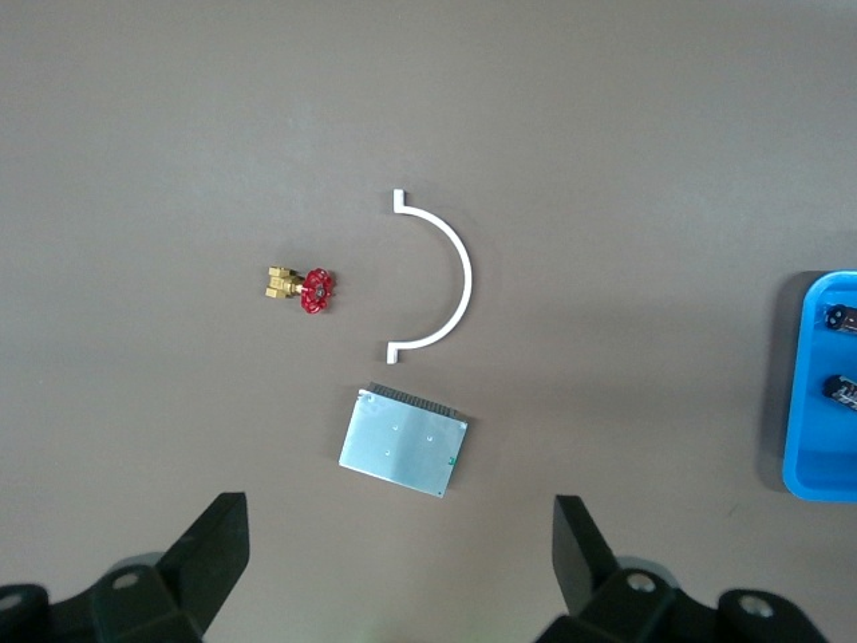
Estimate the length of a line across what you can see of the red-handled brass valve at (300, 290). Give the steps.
Physical size ~ 7.6 cm
Edges: (267, 289), (332, 291)
Size in the image = sqrt((332 - 267)**2 + (291 - 289)**2) = 65 px
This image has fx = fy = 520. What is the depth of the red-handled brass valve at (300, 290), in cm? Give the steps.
Depth = focal length * physical size / size in the image = 520 * 7.6 / 65 = 60.8 cm
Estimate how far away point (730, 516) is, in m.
0.629
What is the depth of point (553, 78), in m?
0.563
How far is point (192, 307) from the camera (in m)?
0.630
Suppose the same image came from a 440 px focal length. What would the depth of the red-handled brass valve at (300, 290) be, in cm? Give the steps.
Depth = focal length * physical size / size in the image = 440 * 7.6 / 65 = 51.4 cm
